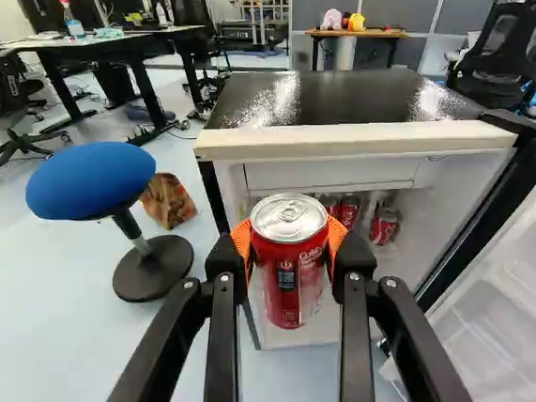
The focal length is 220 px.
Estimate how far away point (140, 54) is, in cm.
164.9
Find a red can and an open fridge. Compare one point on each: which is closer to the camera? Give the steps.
Red can: at (285, 279), depth ≈ 16.3 cm
Open fridge: at (354, 100), depth ≈ 39.8 cm
Depths: 16.3 < 39.8
Closer: red can
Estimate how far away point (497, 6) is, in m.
1.251
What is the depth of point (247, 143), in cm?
27.8
